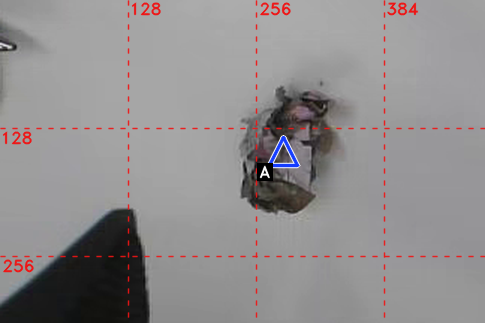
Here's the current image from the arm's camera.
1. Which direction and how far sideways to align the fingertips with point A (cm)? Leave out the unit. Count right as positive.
-1.0
